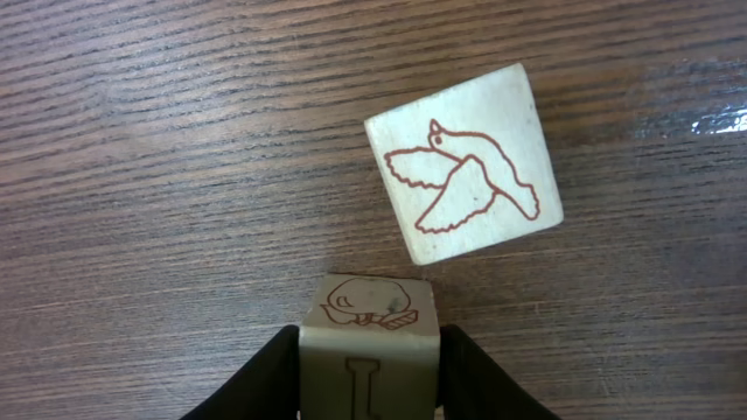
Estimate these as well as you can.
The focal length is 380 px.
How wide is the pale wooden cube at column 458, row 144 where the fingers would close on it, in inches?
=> 1.1 in
